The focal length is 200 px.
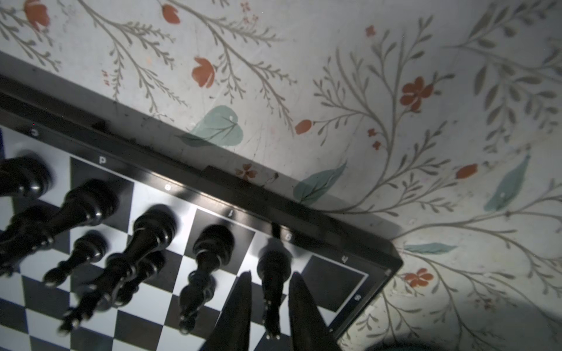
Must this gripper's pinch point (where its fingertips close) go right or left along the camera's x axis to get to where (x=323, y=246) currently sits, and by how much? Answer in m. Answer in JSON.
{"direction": "right", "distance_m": 0.028}

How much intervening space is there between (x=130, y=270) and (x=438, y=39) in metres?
0.153

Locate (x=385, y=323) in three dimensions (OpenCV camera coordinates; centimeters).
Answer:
(8.2, 10.1, 14.0)

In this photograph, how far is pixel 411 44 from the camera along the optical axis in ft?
0.268

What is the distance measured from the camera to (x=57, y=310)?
13.7 centimetres

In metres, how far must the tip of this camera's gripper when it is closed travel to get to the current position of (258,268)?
0.011

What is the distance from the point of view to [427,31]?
0.261 ft

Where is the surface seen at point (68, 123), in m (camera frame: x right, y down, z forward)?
(-0.091, -0.020, 0.089)

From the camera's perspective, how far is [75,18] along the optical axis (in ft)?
0.286

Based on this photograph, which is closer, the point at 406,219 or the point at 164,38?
the point at 164,38

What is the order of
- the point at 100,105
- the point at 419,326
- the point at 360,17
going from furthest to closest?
the point at 419,326
the point at 100,105
the point at 360,17

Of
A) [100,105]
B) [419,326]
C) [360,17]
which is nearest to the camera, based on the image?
[360,17]

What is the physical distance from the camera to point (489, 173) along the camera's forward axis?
98 millimetres

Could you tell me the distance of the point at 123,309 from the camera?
13.0cm

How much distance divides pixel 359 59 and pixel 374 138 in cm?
3.4

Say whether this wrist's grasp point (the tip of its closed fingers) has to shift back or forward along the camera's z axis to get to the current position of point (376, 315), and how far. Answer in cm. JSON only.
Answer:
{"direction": "forward", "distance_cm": 4.4}

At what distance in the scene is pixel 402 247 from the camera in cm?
11.7

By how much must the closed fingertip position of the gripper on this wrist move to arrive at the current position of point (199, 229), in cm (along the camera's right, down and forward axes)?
(-3.6, -2.2, 0.8)

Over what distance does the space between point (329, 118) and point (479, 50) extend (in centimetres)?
6.3

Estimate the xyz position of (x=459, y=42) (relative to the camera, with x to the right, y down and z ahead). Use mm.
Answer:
(77, -49, 80)

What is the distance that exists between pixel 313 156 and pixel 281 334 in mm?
111

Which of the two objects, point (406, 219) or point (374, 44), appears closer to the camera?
point (374, 44)

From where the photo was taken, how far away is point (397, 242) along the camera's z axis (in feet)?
0.381

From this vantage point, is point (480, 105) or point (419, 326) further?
point (419, 326)

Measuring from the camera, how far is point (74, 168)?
0.095 metres

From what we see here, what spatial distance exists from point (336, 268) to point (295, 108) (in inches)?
3.21
